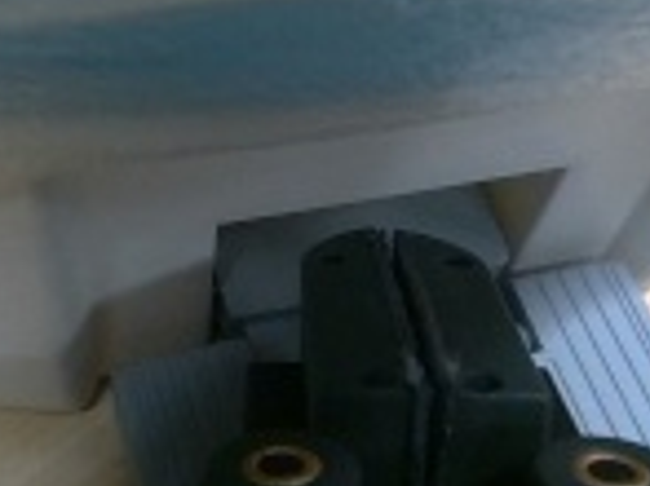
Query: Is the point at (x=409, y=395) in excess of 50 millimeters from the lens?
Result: Yes.
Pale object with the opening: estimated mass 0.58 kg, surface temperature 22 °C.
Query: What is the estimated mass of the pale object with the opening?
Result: The estimated mass of the pale object with the opening is 0.58 kg.
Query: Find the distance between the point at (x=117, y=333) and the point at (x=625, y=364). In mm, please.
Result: Around 51 millimeters, point to point.
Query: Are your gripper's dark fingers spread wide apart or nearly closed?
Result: My gripper's dark fingers are nearly closed, with only a narrow gap between them.
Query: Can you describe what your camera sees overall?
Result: My dark gripper fingers are in the foreground, pointing towards a rectangular opening in a pale, whitish object. Ribbed or striped grey surfaces show on either side of the fingers, and a blurry blue and pale area spans the top. A bit of light wood-coloured surface is visible at the lower left.
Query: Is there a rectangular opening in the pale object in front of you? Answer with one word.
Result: Yes
